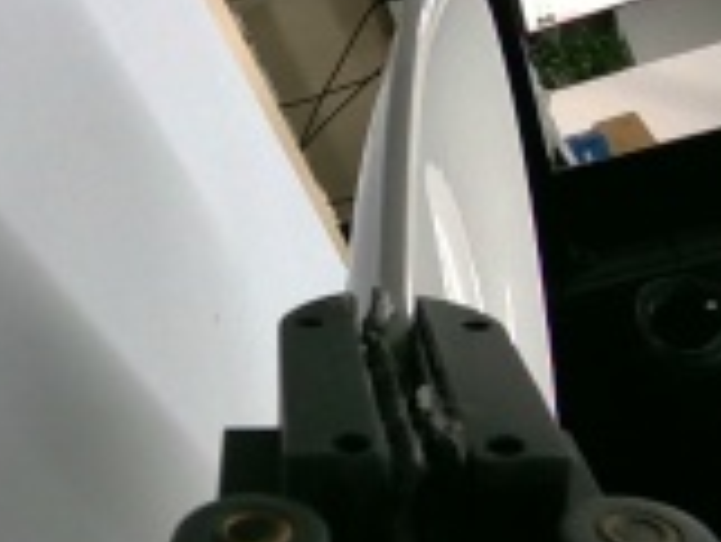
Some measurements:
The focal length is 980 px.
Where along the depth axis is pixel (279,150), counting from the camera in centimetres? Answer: Close to 49.2 cm.
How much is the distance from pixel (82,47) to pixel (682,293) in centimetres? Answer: It's about 120.4 cm.
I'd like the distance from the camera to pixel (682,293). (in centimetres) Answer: Somewhere near 137.1 cm.
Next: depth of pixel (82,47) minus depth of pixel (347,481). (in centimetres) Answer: Pixel (82,47) is farther by 21.3 cm.
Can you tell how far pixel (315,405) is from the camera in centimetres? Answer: I'd say 9.0 cm.
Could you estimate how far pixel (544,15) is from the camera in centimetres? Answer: Estimated at 190.7 cm.
